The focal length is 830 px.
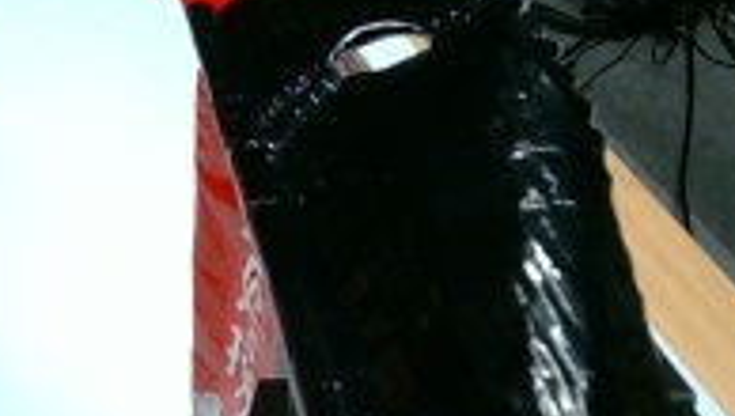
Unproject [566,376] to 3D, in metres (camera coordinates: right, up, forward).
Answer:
(0.017, -0.014, 0.067)

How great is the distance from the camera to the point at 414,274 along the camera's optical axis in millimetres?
74

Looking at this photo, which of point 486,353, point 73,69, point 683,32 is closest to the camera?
point 486,353

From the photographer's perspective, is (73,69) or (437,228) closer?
(437,228)

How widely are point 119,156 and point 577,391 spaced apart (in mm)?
311

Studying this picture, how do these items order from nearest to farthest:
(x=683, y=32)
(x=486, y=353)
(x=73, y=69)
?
(x=486, y=353) < (x=73, y=69) < (x=683, y=32)

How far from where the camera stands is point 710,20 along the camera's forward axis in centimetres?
177.5

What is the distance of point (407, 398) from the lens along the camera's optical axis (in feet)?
0.224

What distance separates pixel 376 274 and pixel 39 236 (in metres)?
0.272

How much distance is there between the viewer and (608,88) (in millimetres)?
1568

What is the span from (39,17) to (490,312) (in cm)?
37.8

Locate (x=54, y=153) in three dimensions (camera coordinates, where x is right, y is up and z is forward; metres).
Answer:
(-0.129, 0.022, 0.345)

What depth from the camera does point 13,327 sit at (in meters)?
0.289

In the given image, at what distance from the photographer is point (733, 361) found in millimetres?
353

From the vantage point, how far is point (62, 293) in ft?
0.990

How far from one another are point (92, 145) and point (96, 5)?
0.094 meters

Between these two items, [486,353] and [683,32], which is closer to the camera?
[486,353]

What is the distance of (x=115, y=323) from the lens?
0.298 metres

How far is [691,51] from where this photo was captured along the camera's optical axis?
66.05 inches

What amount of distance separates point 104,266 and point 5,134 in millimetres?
80

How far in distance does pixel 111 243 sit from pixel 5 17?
0.470 feet

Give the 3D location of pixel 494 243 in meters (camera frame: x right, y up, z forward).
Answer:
(0.012, -0.003, 0.075)
